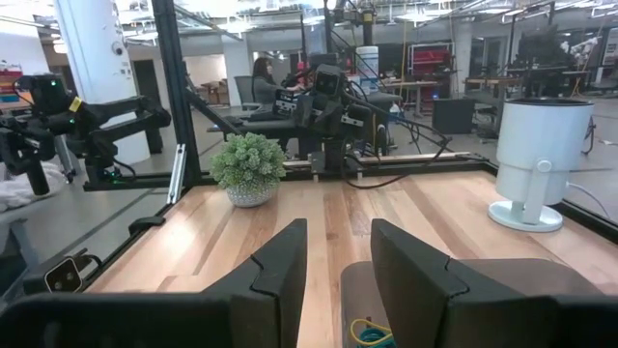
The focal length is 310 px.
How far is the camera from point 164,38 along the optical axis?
26.19 inches

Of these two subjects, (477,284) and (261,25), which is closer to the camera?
(477,284)

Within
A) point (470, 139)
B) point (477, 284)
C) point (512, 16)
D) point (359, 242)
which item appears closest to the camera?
point (477, 284)

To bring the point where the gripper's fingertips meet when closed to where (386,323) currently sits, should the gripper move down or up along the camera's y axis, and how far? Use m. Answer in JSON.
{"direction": "down", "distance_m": 0.114}

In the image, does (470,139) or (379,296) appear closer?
(379,296)

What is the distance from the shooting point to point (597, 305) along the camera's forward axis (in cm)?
3.6

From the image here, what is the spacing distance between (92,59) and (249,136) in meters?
3.837

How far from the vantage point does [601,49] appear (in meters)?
3.360

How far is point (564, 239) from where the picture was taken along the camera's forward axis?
0.456 meters

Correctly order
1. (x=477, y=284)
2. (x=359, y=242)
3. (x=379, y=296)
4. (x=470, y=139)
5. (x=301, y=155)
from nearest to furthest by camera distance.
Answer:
(x=477, y=284)
(x=379, y=296)
(x=359, y=242)
(x=301, y=155)
(x=470, y=139)

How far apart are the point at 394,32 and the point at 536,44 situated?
157.7cm

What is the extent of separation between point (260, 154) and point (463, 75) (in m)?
3.883

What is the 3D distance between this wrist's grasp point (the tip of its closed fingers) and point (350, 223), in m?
0.443

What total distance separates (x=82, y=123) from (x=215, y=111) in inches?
11.53

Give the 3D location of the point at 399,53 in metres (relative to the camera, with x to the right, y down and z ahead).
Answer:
(1.065, -1.469, 3.741)

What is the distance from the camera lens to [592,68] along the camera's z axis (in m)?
3.416

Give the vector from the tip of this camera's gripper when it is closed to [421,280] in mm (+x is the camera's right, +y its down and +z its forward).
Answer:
(14, 5, -40)

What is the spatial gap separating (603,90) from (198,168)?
4526 mm

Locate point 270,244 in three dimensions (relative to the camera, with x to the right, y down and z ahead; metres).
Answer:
(-0.010, 0.018, 0.083)

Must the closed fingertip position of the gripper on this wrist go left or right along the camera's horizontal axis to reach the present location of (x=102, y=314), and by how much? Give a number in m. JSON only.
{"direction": "left", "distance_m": 0.035}

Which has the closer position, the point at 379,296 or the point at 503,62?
the point at 379,296

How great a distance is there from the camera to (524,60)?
3.551 meters

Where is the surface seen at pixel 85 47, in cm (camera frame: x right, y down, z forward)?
(-245.2, -140.1, 338.1)

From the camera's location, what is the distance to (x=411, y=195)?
0.645 meters

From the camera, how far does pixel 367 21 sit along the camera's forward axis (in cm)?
151.2

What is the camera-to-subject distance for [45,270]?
1.175 feet

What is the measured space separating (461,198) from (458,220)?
0.104 meters
